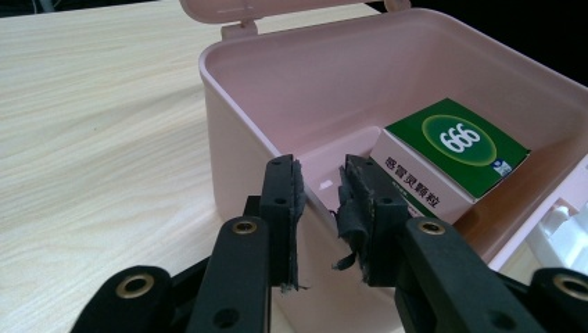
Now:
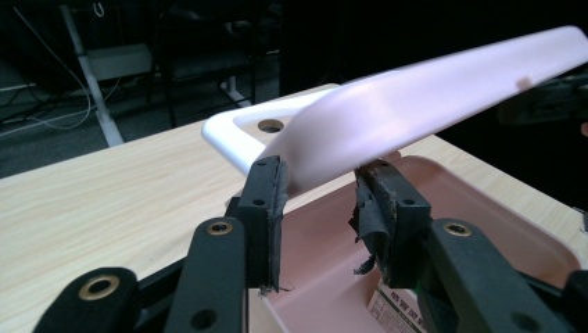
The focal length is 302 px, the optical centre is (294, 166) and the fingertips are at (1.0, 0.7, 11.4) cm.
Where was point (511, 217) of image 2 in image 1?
[533, 72]
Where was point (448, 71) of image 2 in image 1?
out of view
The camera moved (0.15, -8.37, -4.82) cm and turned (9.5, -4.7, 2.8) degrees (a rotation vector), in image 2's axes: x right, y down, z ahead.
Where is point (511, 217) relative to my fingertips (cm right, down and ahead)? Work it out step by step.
Same point in image 1: (533, 72)
Lens distortion: small
With the camera's turn undone = (533, 72) rotated by (-9.5, 4.7, -2.8) degrees = (561, 108)
Disparity in y = 108 - 217 = -109 px
Pixels from centre = 108 - 166 = -58 px
Depth = (focal length * move down - pixels from centre * move ahead) / disparity = (302 * (-8.37) - (-58) * (-4.82)) / (-109) = (-2527.74 - 279.56) / (-109) = -2807.3 / (-109) = 25.8 cm
Right of the camera: about 18.7 cm
Down from the camera: about 4.4 cm
Offset = (right, down, depth) - fingertips = (18.7, 4.4, 25.8) - (1.0, 0.7, 11.4) = (17.7, 3.7, 14.4) cm
Between the fingers? no
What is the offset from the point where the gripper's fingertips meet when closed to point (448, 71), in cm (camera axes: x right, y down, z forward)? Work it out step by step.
Same point in image 1: out of view, so can't triangulate
Depth by eye: about 11.9 cm
Right of the camera = (x - centre x) * depth / focal length = (448 - 294) * 11.9 / 302 = 6.1 cm
Down from the camera = (y - centre y) * depth / focal length = (71 - 166) * 11.9 / 302 = -3.7 cm
Offset = (right, down, depth) - fingertips = (6.1, -3.7, 11.9) - (1.0, 0.7, 11.4) = (5.1, -4.4, 0.5) cm
Between the fingers? no
